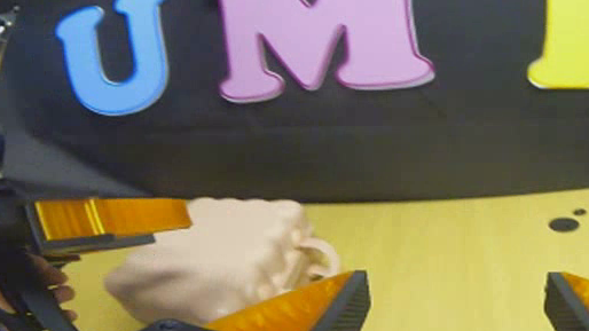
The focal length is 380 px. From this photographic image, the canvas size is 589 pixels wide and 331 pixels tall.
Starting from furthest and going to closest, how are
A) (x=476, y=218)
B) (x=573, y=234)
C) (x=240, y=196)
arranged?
(x=240, y=196), (x=476, y=218), (x=573, y=234)

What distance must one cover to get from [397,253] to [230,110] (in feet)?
1.354

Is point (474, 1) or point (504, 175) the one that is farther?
point (504, 175)

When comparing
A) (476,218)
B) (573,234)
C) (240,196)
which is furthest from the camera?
(240,196)

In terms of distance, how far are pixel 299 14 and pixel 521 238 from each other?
1.867 ft

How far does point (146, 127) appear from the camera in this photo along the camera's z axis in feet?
2.405

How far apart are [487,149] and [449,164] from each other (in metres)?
0.077

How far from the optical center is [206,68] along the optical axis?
662 millimetres

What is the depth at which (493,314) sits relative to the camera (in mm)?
383

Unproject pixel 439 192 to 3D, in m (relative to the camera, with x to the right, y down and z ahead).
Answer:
(0.276, 0.063, 0.660)

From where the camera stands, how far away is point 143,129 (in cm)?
73.6

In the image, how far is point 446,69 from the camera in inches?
20.94

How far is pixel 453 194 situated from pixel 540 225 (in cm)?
18.5

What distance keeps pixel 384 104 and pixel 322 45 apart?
0.510ft

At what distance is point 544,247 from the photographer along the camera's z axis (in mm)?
463

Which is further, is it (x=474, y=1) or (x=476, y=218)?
(x=476, y=218)

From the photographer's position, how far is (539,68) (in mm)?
479

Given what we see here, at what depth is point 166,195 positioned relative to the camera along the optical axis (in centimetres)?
81.5

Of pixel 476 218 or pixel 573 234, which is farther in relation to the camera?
pixel 476 218

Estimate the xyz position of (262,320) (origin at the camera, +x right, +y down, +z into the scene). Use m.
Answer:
(-0.016, 0.060, 0.120)

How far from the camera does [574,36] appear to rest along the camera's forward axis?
435 millimetres

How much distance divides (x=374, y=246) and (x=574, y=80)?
1.589ft

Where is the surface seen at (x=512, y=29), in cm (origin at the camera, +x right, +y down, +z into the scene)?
(33.3, -25.5, 47.0)
